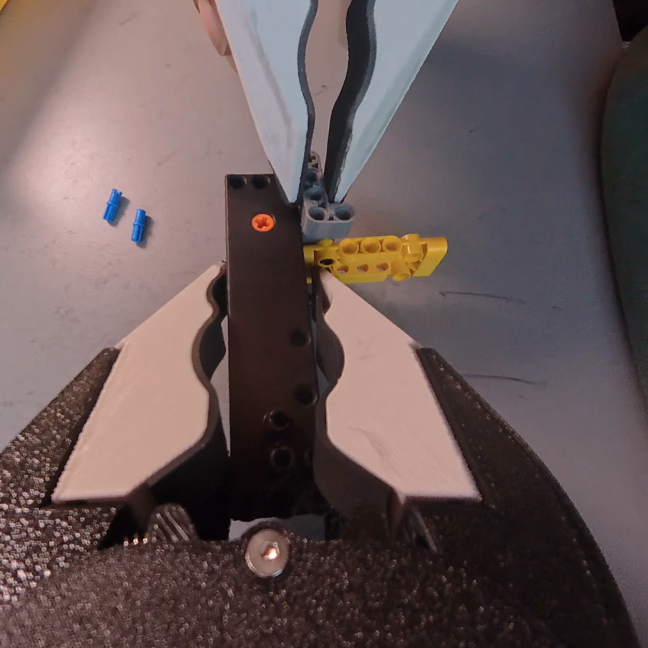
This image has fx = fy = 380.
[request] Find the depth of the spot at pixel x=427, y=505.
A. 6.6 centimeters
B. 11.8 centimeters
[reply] A
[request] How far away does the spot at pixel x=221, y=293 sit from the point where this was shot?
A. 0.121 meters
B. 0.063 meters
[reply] A
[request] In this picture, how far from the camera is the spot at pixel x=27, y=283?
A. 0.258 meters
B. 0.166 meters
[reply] B
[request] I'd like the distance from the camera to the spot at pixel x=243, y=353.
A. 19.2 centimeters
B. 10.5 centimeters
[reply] B
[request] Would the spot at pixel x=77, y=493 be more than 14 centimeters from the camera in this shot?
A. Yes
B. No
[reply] B
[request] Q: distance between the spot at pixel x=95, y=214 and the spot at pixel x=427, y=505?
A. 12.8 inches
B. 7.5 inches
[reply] B
